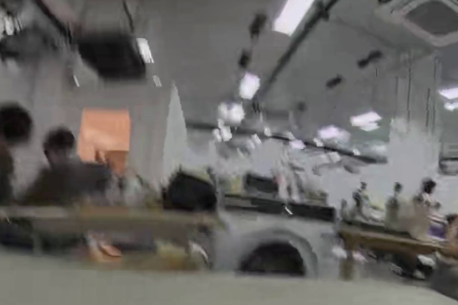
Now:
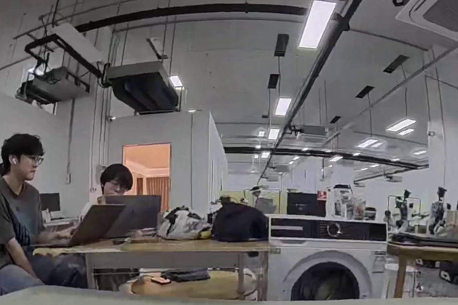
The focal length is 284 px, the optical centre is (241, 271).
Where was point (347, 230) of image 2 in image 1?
[298, 211]
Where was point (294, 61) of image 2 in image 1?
[268, 43]
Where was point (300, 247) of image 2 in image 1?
[250, 224]
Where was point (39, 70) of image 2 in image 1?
[10, 27]
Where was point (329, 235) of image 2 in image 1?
[280, 215]
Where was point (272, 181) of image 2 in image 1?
[230, 161]
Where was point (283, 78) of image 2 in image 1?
[254, 58]
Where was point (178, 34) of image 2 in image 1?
[154, 1]
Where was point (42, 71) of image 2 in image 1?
[13, 29]
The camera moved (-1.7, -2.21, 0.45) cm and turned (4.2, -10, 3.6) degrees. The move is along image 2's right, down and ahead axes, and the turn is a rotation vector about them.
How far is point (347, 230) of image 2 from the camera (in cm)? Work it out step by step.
Same point in image 1: (298, 211)
Lens distortion: too large to triangulate
Estimated depth ≈ 123.1 cm
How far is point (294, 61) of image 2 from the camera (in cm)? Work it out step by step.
Same point in image 1: (268, 43)
Lens distortion: too large to triangulate
Estimated depth ≈ 620.1 cm
